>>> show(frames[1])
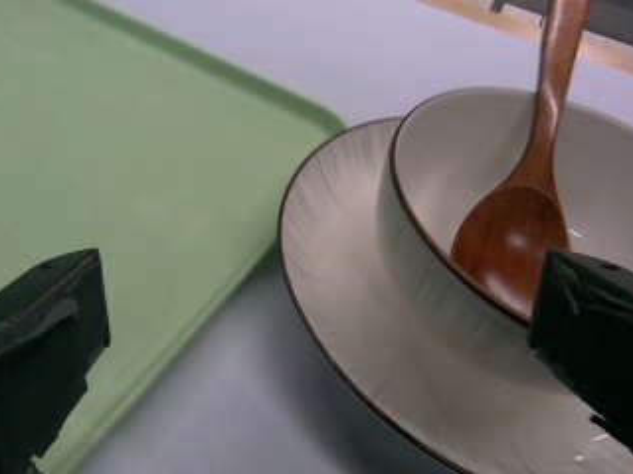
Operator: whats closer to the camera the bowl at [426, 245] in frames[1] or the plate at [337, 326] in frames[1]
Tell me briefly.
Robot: The bowl, by the look of it.
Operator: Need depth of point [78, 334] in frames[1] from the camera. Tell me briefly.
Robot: It's about 7.3 cm away.
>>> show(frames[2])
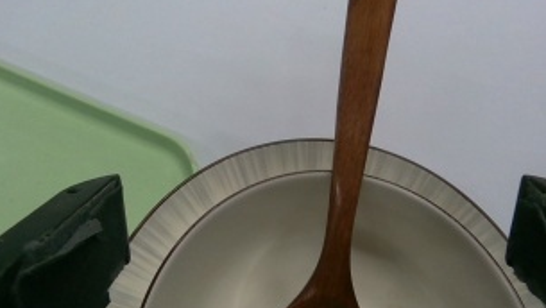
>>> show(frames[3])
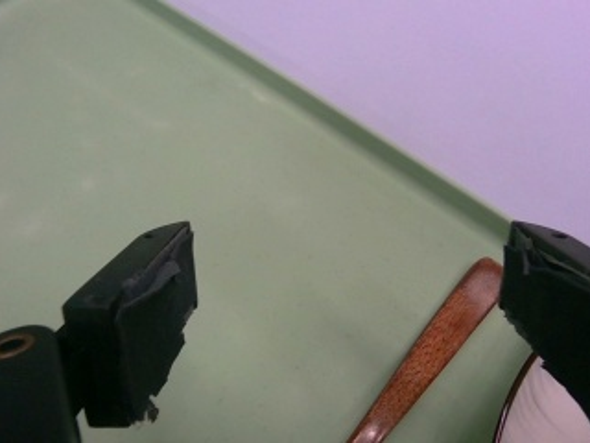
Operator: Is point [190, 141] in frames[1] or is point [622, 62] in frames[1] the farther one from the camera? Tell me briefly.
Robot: Point [622, 62] in frames[1], I'd say.
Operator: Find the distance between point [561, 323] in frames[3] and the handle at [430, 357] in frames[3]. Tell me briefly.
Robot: Roughly 7.8 cm in a straight line.
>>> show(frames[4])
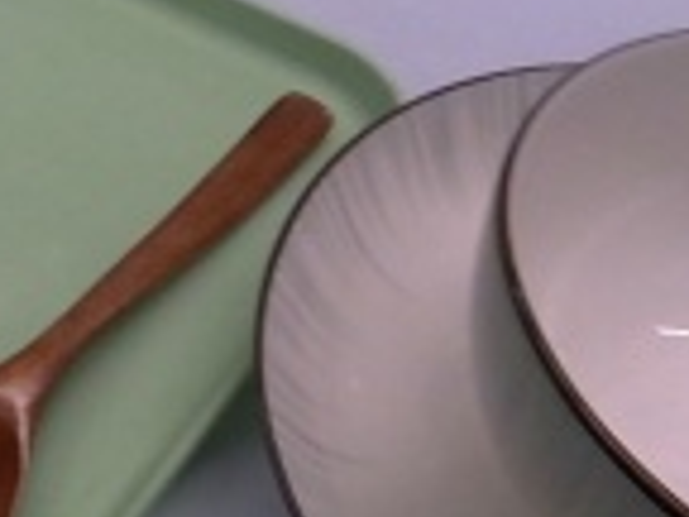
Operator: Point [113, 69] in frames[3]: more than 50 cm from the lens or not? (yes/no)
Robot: No
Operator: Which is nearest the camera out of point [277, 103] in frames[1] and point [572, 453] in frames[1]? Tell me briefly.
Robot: Point [572, 453] in frames[1] is the nearer one.
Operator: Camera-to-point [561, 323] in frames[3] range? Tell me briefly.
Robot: It's roughly 7.7 cm from the lens.
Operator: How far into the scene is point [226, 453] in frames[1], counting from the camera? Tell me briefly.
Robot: That's 14.5 cm.
